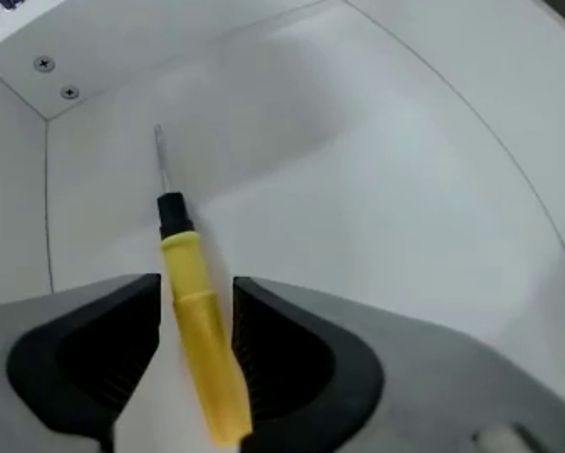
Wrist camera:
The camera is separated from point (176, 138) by 5.5 in.
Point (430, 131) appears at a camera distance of 5.7 in.
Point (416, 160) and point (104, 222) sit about 7.3 in from each other.
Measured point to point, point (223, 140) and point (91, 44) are 4.6 in apart.
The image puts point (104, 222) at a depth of 5.0 in.
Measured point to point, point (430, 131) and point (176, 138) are 6.1 in apart.
